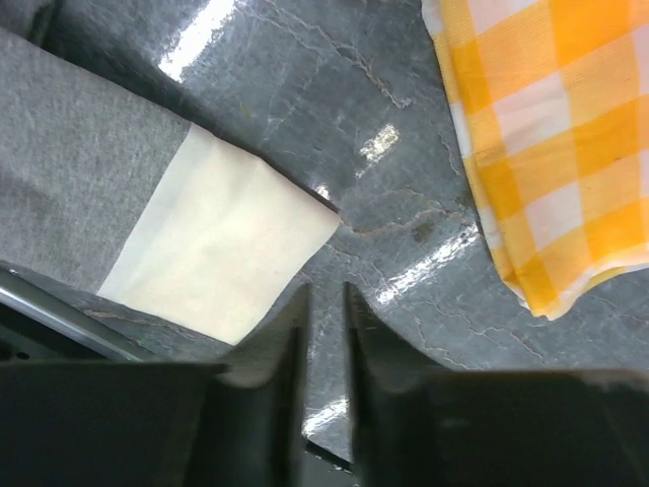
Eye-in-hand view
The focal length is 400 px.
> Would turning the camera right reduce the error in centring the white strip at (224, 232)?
no
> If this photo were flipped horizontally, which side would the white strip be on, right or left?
right
